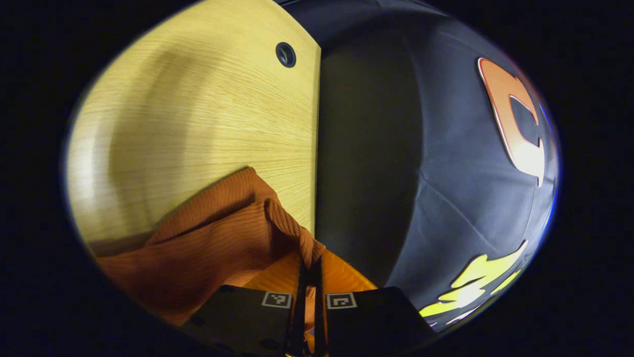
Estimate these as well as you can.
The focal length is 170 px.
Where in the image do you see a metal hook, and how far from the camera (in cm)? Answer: I can't answer that: there isn't a metal hook in the photo.
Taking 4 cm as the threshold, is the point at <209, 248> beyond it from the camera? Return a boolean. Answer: true
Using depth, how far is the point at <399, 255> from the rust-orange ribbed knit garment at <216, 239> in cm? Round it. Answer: 28 cm
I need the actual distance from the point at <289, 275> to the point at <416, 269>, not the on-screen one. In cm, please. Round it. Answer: 29 cm
